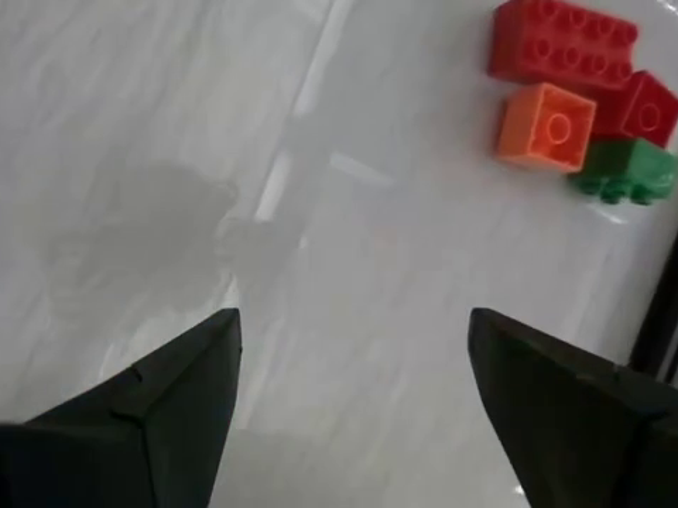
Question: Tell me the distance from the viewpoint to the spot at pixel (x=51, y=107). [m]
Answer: I'd estimate 0.157 metres.

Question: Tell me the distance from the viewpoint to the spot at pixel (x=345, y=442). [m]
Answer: I'd estimate 0.220 metres.

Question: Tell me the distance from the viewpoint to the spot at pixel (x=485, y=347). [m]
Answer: I'd estimate 0.100 metres.

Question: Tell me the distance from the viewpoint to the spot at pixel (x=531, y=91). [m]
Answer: I'd estimate 0.214 metres.

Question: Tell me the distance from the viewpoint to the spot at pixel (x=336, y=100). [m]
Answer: I'd estimate 0.199 metres.

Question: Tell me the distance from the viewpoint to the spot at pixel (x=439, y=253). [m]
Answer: I'd estimate 0.228 metres.

